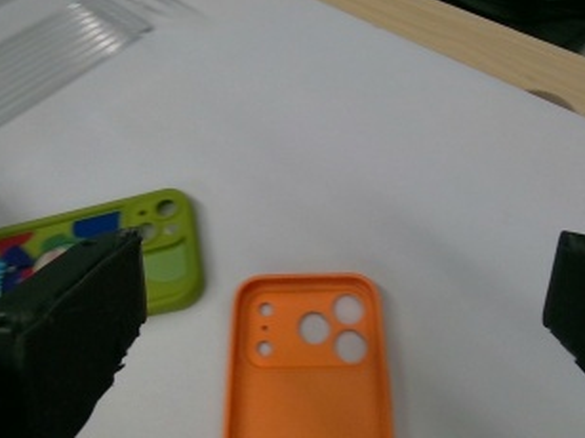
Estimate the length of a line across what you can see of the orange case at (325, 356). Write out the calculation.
Real size ≈ 7.5 cm
Endpoints: (231, 356), (383, 356)
Apparent size = 383 − 231 = 152 px
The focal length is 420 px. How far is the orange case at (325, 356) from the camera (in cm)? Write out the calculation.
Distance = focal length × real size ÷ apparent size = 420 × 7.5 ÷ 152 = 20.7 cm
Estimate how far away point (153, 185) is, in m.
0.27
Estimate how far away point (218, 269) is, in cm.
23.5
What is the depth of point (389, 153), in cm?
27.2
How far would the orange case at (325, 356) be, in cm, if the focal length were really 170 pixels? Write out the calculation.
Distance = focal length × real size ÷ apparent size = 170 × 7.5 ÷ 152 = 8.4 cm
